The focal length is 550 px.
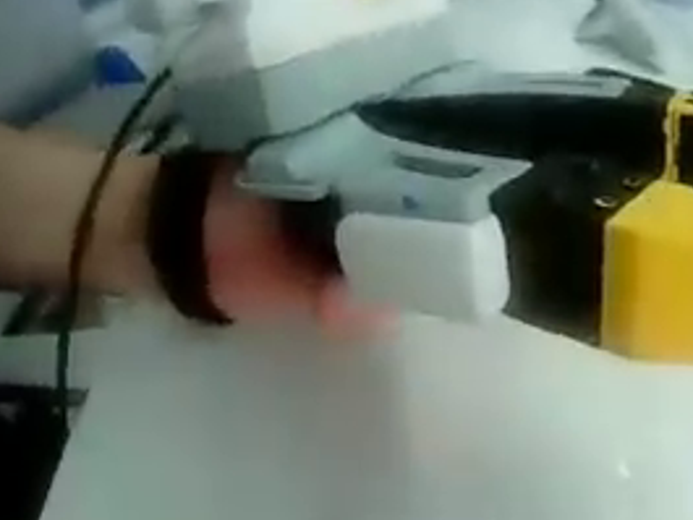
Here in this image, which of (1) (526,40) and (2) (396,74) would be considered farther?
(1) (526,40)

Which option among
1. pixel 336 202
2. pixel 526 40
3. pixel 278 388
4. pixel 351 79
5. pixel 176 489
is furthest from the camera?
pixel 526 40

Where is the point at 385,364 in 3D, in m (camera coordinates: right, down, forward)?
(0.014, 0.037, 0.195)

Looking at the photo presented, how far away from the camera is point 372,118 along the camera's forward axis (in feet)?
0.51

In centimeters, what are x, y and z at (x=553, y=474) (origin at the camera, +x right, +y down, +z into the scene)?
(6.0, 6.5, 14.9)

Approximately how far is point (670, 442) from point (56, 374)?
9.66 inches

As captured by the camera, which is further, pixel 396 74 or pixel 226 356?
pixel 226 356

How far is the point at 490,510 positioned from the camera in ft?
0.47

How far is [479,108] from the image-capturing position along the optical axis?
0.15 meters

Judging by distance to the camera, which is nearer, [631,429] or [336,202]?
[336,202]

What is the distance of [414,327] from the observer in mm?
207

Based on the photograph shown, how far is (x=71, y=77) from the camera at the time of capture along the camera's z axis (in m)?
1.47

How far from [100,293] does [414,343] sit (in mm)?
147

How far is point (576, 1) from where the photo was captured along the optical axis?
617 millimetres

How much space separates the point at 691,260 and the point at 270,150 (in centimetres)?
10.2

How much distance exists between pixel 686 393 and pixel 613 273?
4.33 inches

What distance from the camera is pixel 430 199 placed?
4.25 inches

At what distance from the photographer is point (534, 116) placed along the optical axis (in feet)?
0.47

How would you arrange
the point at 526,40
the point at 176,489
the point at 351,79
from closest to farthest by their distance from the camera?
the point at 351,79
the point at 176,489
the point at 526,40

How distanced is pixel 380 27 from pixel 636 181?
3.42 inches

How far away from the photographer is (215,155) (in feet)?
0.58

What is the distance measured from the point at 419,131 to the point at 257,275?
65 mm

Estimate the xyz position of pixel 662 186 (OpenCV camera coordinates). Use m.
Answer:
(0.058, -0.015, 0.092)
